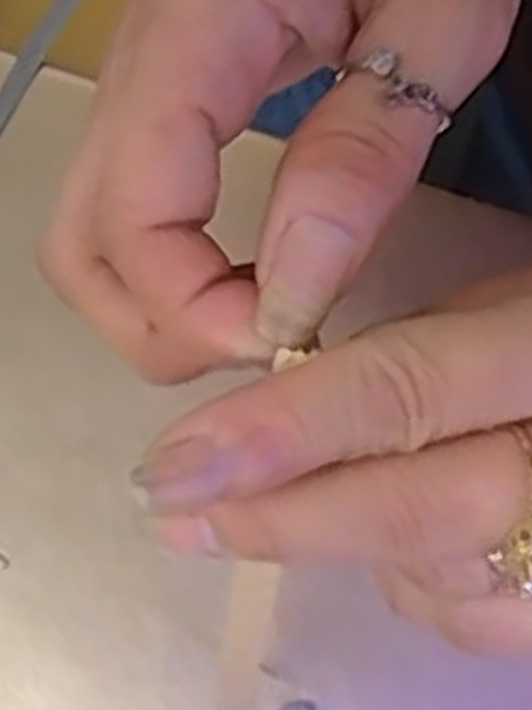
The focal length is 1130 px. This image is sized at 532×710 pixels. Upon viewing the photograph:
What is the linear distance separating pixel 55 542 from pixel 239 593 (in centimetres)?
5.4

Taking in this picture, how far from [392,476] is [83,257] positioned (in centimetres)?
6.5

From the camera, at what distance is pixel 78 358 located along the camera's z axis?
34.1cm

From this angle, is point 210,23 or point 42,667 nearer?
point 210,23

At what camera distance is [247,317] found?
0.605 feet

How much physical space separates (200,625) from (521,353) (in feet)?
0.579

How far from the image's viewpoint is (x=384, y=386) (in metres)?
0.176

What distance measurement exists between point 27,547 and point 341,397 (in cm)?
17.7

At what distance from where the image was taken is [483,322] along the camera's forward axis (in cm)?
17.8

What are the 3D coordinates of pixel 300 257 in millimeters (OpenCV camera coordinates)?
(6, -16, 185)

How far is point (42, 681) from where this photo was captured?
0.316 metres

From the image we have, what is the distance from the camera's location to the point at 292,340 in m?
0.184

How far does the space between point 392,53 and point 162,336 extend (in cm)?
6.2

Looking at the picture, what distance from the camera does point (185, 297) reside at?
183 millimetres

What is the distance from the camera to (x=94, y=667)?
318 millimetres

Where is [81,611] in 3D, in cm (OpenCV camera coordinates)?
(-5.2, 7.1, 32.3)

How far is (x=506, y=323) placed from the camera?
17.6 centimetres

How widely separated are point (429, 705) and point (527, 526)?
16.0 centimetres

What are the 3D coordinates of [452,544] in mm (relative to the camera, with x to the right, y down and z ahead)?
(27, 28, 178)
